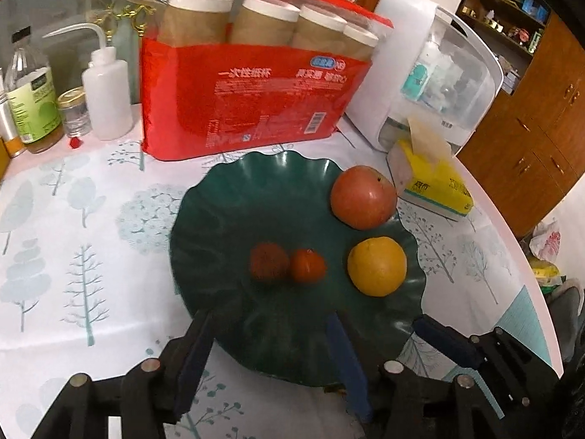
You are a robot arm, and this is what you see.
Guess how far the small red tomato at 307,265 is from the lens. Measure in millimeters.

192 mm.

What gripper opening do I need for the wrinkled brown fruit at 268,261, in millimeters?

31 mm.

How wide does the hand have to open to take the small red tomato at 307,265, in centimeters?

2.9 cm.

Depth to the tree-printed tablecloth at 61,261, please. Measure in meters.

0.183 m.

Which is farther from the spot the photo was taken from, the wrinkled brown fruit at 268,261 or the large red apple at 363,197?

The large red apple.

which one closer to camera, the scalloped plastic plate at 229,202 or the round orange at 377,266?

The round orange.

